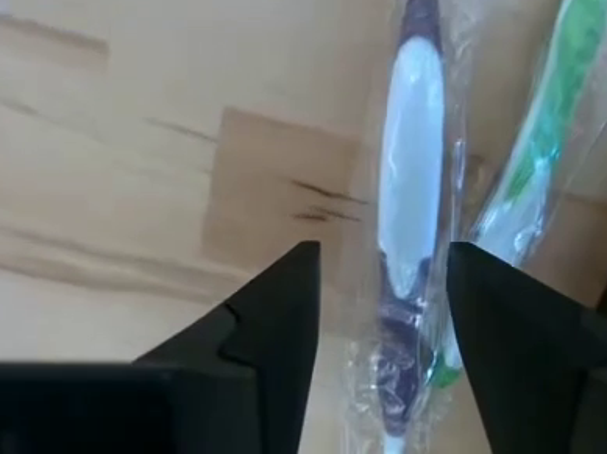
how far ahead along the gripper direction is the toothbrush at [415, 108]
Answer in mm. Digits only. 12
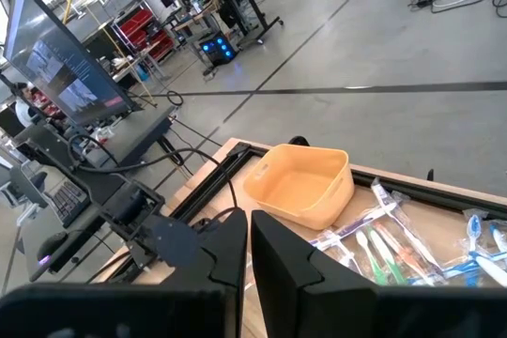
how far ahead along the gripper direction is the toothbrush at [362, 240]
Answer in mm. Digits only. 305
